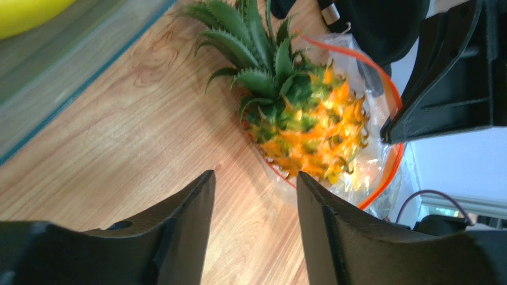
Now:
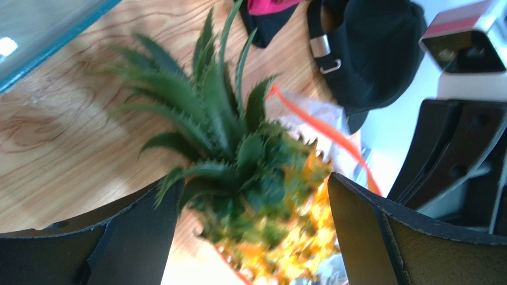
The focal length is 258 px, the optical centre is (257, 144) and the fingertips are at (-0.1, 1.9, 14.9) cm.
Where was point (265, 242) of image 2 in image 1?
[303, 129]
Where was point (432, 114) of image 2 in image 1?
[428, 28]
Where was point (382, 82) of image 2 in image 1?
[392, 39]
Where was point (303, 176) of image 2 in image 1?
[325, 82]
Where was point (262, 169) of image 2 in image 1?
[293, 77]
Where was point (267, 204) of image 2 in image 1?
[300, 100]
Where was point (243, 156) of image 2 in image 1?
[279, 69]
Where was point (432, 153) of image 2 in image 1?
[432, 53]
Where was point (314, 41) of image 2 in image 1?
[324, 11]
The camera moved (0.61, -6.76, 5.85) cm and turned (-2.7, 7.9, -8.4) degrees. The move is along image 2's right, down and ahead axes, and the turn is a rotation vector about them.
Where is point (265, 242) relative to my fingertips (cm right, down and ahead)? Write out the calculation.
Match in image 1: (303, 129)
Lens distortion: small
Without the rotation = (303, 129) rotated by (2.7, -7.9, 8.4) degrees = (270, 121)
Shift in y = 121 − 242 = -121 px
Pixels from centre = 121 − 144 = -23 px
Depth = (focal length × move down − pixels from centre × move ahead) / shift = (258 × (-6.76) − (-23) × 5.85) / (-121) = (-1744.08 − (-134.55)) / (-121) = -1609.53 / (-121) = 13.3 cm
Right of the camera = (x − centre x) × depth / focal length = (265 − 257) × 13.3 / 258 = 0.4 cm
Down from the camera = (y − centre y) × depth / focal length = (242 − 144) × 13.3 / 258 = 5.1 cm
Offset = (right, down, depth) − fingertips = (0.4, 5.1, 13.3) − (-0.1, 1.9, 14.9) = (0.5, 3.2, -1.6) cm
Between the fingers? maybe
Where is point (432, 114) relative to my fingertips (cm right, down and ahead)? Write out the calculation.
Match in image 1: (428, 28)
Lens distortion: small
Without the rotation = (428, 28) rotated by (2.7, -7.9, 8.4) degrees = (398, 46)
Shift in y = 46 − 114 = -68 px
Pixels from centre = 46 − 144 = -98 px
Depth = (focal length × move down − pixels from centre × move ahead) / shift = (258 × (-6.76) − (-98) × 5.85) / (-68) = (-1744.08 − (-573.3)) / (-68) = -1170.78 / (-68) = 17.2 cm
Right of the camera ≈ 11.9 cm
Down from the camera ≈ -2.1 cm
Offset = (right, down, depth) − fingertips = (11.9, -2.1, 17.2) − (-0.1, 1.9, 14.9) = (12.0, -4.0, 2.3) cm
Between the fingers? no
